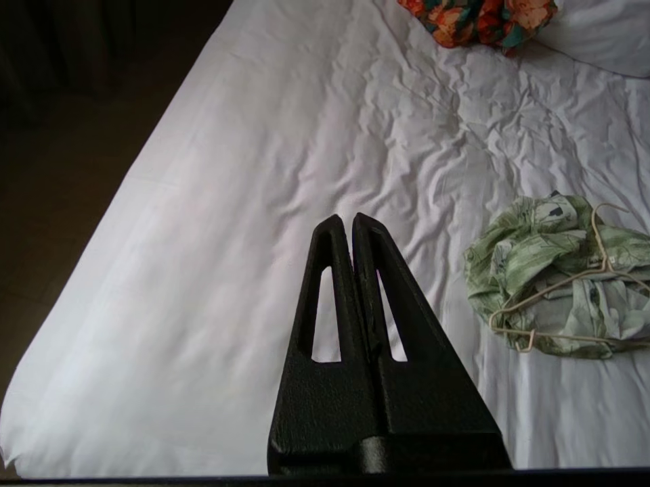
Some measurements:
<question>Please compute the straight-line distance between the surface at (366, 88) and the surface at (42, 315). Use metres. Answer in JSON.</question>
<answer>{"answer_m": 0.907}</answer>
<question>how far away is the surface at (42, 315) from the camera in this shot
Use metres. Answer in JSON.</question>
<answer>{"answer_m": 1.008}</answer>
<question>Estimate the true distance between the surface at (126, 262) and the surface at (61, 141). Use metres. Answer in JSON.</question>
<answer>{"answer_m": 0.926}</answer>
